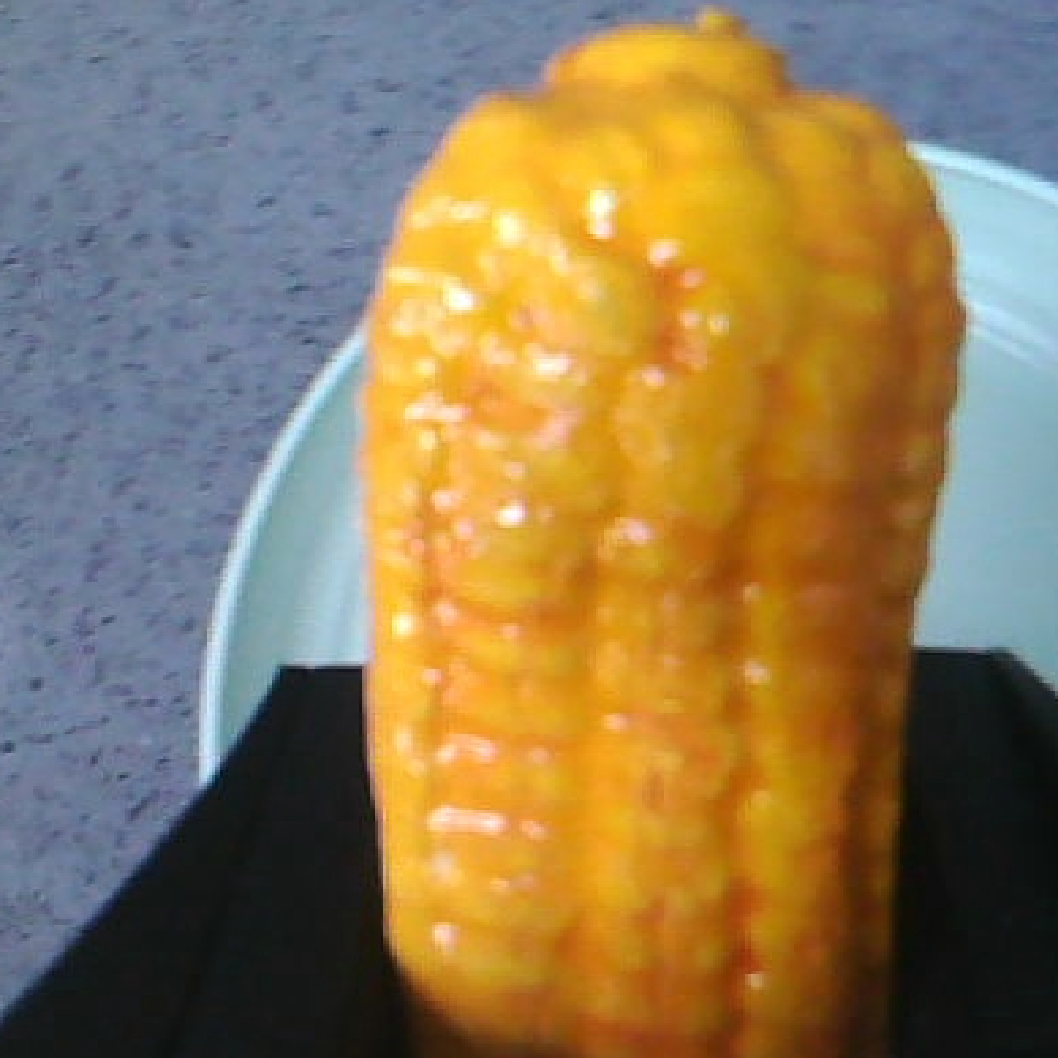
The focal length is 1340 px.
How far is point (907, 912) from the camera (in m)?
0.090
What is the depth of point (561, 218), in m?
0.077
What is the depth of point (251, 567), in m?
0.241
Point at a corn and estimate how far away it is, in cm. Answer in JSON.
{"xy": [664, 322], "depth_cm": 7.6}
